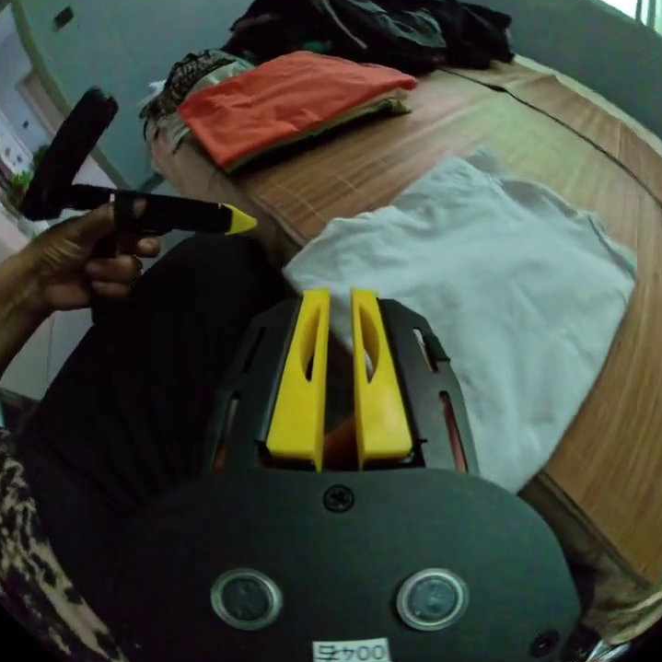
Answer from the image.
deeper of point (521,487) and point (423,148) ... point (423,148)
viewer distance to point (298,101) (centimeters) ... 32.8
farther item, point (253,270) vs point (528,412) ... point (253,270)
point (456,107) depth value (centimeters) ... 38.0
lens-to-point (548,303) distance (centimeters) ... 20.2
point (521,487)–point (423,148) distance (centimeters) ... 47.1
